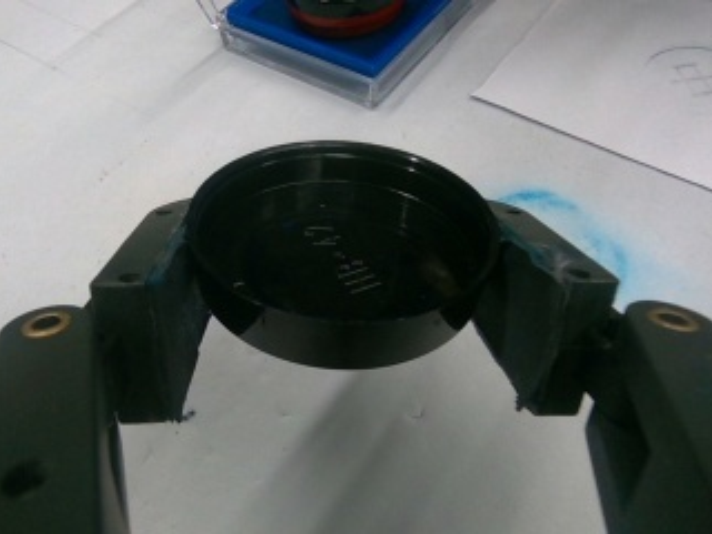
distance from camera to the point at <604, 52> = 0.21 metres
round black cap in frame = yep
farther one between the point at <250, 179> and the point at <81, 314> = the point at <250, 179>
